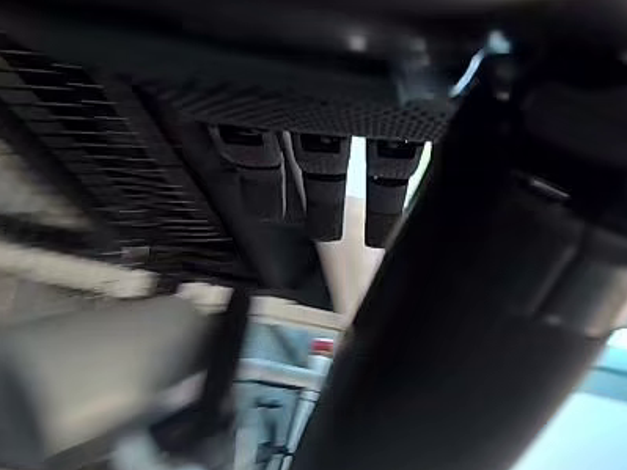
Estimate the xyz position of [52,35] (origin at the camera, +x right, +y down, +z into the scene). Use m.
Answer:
(-0.028, -0.022, 0.060)

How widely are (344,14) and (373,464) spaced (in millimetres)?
60

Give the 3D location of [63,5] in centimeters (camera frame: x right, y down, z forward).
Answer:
(-2.5, -2.4, 5.6)

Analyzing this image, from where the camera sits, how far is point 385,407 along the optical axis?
0.064 metres

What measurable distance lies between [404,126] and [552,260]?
32mm

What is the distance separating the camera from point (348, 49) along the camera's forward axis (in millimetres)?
53

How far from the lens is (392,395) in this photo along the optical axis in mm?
63

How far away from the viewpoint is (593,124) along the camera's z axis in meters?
0.047

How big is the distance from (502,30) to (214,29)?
3.0cm

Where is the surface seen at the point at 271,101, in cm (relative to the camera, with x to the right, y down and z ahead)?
(-0.6, -1.9, 7.1)

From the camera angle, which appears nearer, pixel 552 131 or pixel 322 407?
pixel 552 131

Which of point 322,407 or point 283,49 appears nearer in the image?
point 283,49

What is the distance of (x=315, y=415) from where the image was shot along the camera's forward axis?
78 millimetres

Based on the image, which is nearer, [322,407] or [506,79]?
[506,79]

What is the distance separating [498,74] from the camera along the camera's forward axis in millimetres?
51

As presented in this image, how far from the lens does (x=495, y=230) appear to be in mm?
52

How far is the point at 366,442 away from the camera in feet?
0.223

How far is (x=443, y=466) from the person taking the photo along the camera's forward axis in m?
0.065
